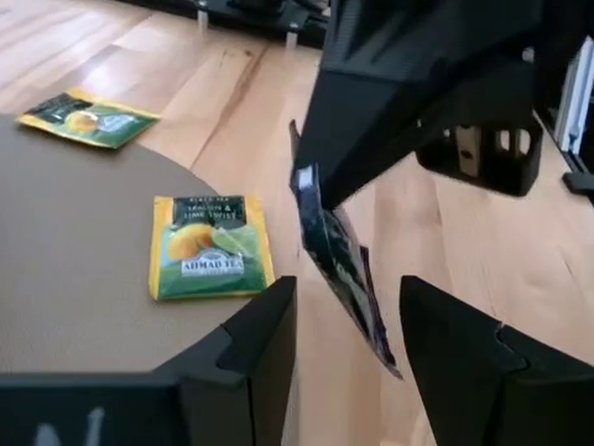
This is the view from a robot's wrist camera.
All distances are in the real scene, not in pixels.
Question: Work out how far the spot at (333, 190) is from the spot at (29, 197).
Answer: It's about 0.215 m.

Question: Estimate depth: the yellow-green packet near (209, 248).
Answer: About 0.224 m.

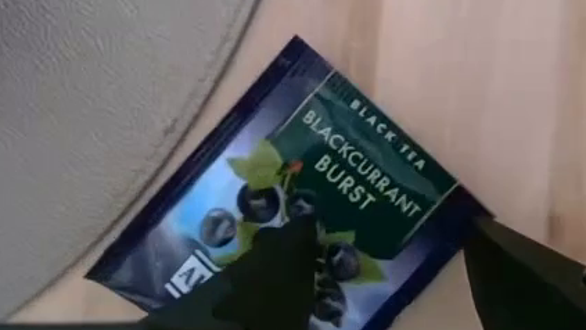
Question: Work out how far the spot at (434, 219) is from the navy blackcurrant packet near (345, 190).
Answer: It's about 0.023 m.

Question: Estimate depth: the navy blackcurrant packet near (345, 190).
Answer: About 0.110 m.

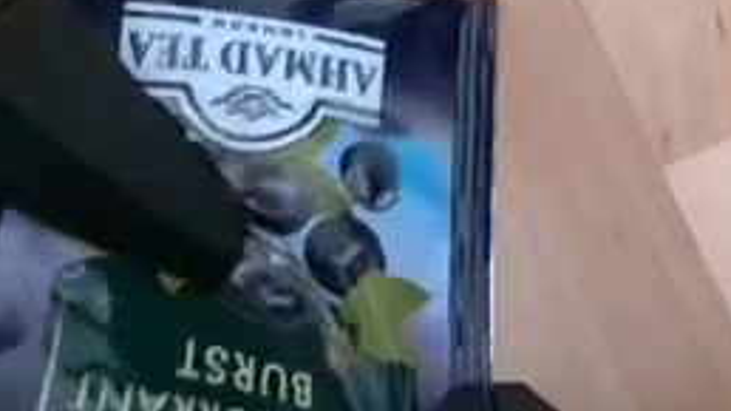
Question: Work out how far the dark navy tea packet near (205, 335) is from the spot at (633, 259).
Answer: It's about 0.048 m.

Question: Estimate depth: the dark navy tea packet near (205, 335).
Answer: About 0.102 m.

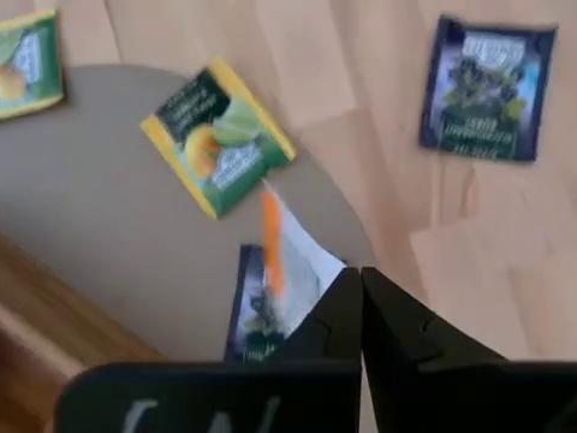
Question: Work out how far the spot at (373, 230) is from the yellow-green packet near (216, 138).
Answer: It's about 0.106 m.

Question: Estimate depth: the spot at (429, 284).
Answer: About 0.215 m.

